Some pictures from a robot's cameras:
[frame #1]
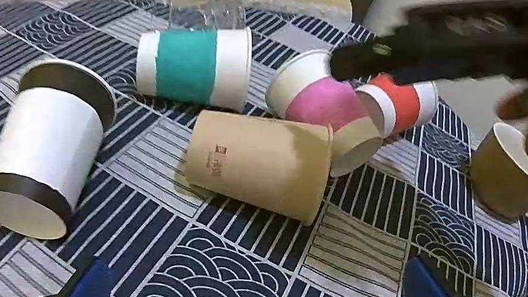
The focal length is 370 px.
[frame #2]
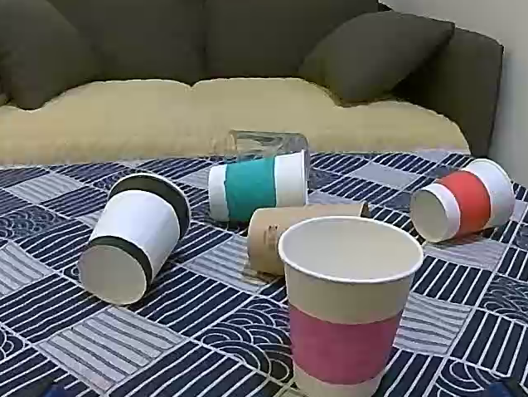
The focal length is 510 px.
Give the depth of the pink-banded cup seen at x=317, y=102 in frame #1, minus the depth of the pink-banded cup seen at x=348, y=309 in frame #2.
39 millimetres
